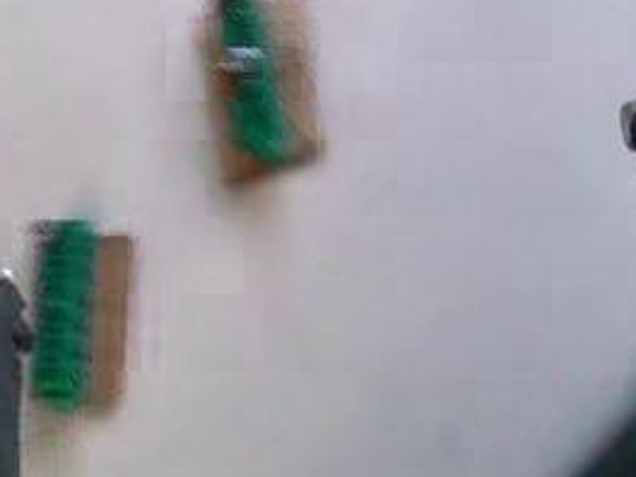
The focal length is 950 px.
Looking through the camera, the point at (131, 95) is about 26.7 centimetres away.
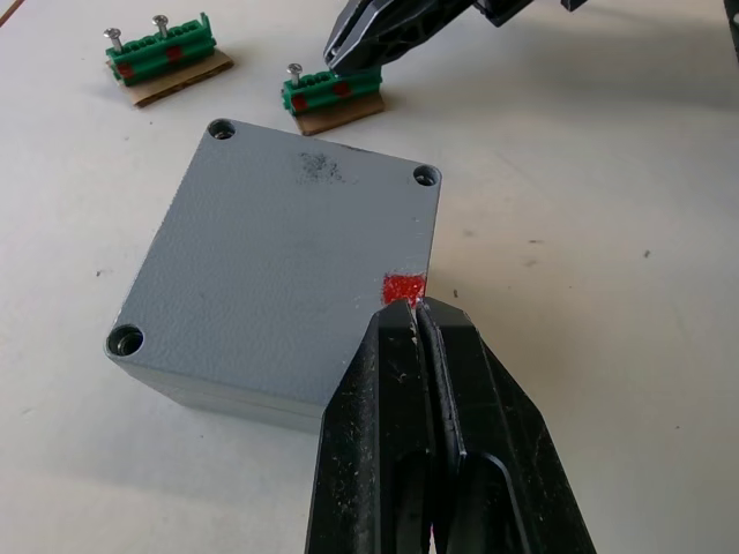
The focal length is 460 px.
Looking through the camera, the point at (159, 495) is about 14.0 centimetres away.
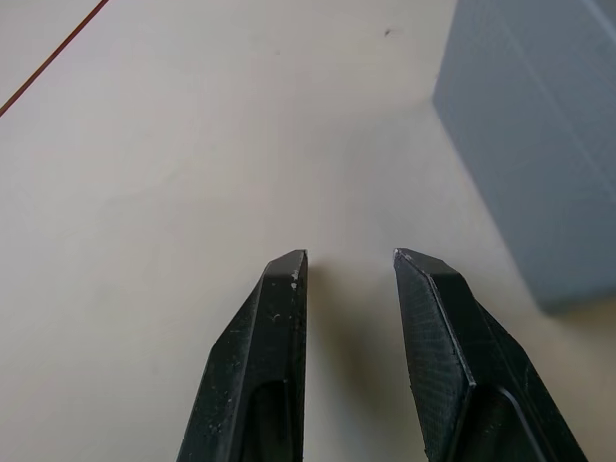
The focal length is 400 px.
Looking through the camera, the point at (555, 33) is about 7.0 centimetres away.
